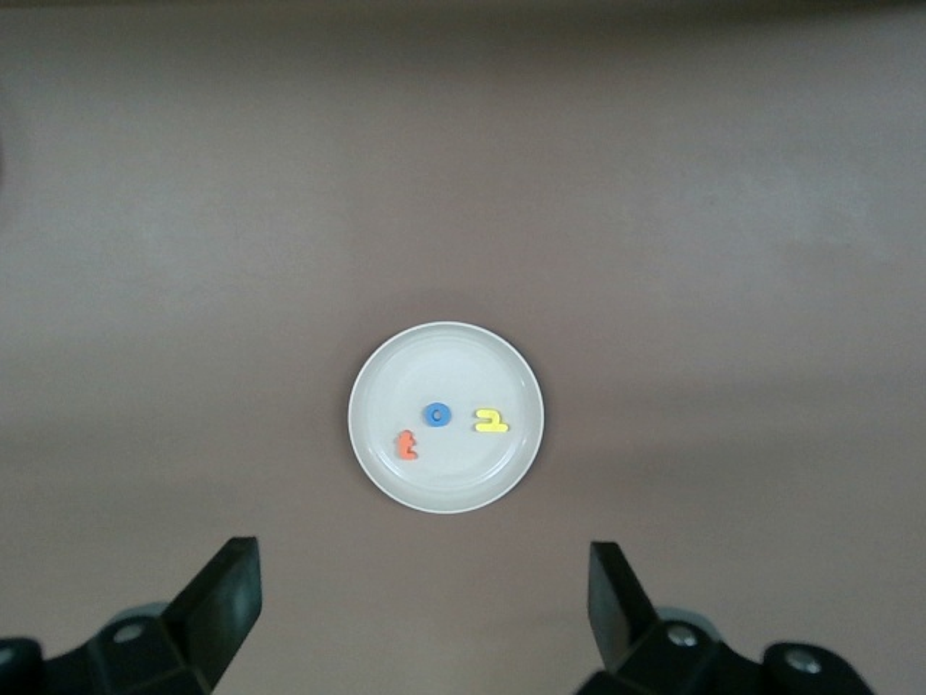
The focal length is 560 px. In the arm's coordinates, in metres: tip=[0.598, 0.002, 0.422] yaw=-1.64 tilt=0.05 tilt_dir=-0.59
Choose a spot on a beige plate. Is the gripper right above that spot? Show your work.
Beige plate: at (447, 369)
Spot straight below the gripper: (442, 376)
Error right in the picture ≈ 0.005 m
Error up in the picture ≈ 0.007 m
Picture right, in the arm's axes = (cos(yaw), sin(yaw)) = (cos(-1.64), sin(-1.64)) = (-0.069, -0.998)
Picture up, in the arm's axes = (-sin(yaw), cos(yaw)) = (0.998, -0.069)
Move = error right · picture right + error up · picture up = 0.005 · (-0.069, -0.998) + 0.007 · (0.998, -0.069) = (0.007, -0.005) m
New position = tip + move = (0.598, 0.002) + (0.007, -0.005) = (0.605, -0.003) m
Distance to move = √(0.007² + (-0.005)²) = 0.009 m
Lined up (within 0.02 m)? 0.009 < 0.02, so yes
